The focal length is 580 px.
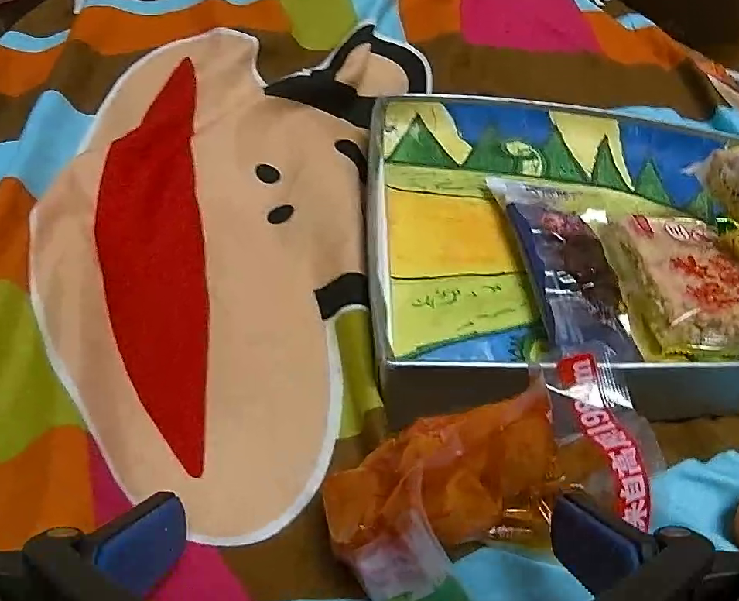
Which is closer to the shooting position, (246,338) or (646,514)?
(646,514)

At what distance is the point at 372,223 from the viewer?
0.849 feet

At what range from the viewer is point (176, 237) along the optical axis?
243 mm

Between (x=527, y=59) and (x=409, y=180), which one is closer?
(x=409, y=180)

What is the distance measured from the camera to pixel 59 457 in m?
0.14

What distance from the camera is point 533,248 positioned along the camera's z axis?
0.863 feet

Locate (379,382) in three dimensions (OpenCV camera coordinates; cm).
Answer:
(0.3, 2.7, 18.8)

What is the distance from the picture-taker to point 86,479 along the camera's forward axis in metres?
0.13

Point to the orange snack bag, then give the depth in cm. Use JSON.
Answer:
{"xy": [443, 480], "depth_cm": 11.5}

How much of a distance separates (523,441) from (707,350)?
0.13 metres

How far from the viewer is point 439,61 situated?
402 mm

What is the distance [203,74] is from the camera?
0.32m

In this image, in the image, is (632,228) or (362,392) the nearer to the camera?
(362,392)

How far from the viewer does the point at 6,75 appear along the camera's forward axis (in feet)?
1.04

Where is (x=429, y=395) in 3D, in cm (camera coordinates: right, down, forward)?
(1.9, 3.0, 18.0)

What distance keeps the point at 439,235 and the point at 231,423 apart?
0.16 m

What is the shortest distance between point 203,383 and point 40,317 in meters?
0.07

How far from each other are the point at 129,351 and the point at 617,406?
0.17 m
